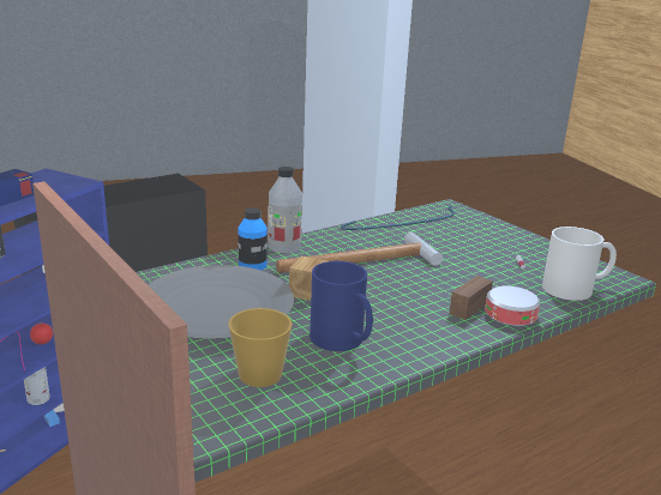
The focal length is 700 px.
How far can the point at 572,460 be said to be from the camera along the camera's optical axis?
2202mm

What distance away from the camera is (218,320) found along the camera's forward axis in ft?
3.69

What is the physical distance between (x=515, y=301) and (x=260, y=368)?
0.46 metres

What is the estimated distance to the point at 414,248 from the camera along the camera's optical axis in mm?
1389

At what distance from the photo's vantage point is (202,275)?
1.25 m

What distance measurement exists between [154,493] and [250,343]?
232mm

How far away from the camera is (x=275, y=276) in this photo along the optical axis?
1.24 meters

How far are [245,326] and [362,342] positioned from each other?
0.20m

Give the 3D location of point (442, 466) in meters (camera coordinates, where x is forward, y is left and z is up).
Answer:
(2.141, -0.337, -0.666)

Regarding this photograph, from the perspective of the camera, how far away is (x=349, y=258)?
133.9 centimetres

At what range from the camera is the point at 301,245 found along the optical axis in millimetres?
1432

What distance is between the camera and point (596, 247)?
4.014 feet

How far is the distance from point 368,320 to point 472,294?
9.20 inches

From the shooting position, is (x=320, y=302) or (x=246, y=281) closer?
(x=320, y=302)

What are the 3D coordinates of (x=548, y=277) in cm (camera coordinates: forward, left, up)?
(127.3, -38.8, -5.4)

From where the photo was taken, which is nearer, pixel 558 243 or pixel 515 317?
pixel 515 317
